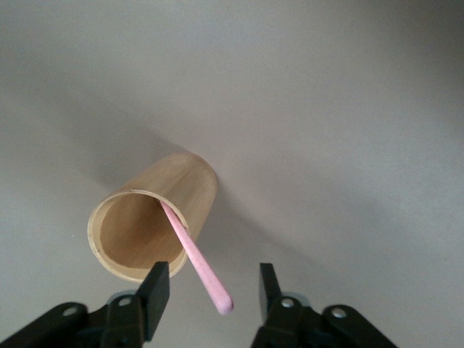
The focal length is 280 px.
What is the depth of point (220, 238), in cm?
34.3
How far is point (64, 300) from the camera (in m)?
0.40
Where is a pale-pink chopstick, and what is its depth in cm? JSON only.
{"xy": [221, 299], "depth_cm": 12.4}
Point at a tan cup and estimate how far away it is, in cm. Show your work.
Position in the image: (133, 235)
Edge pixels: (101, 262), (216, 181)
Size in the image = sqrt((216 - 101)^2 + (262 - 181)^2) = 141 px
Physical size: about 13.8 cm
Depth = focal length * physical size / size in the image = 280 * 13.8 / 141 = 27.4 cm
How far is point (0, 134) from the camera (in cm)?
33.4
